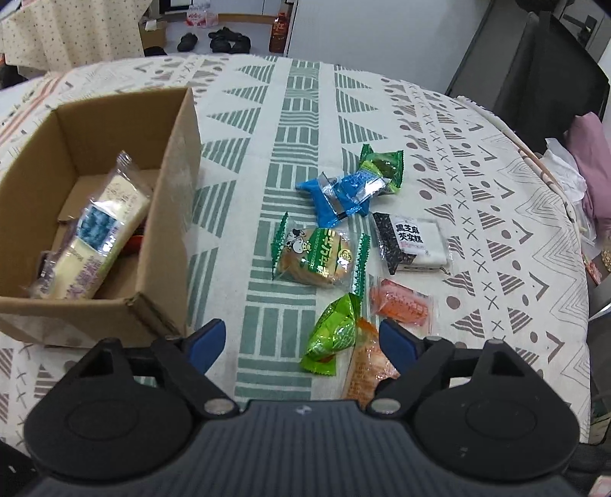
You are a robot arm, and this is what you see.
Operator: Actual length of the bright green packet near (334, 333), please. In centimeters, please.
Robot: 5.9
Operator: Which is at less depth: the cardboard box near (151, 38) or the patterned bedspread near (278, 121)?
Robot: patterned bedspread
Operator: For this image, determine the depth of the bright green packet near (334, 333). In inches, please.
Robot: 6.9
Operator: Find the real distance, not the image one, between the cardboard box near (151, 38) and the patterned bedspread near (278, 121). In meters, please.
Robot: 1.784
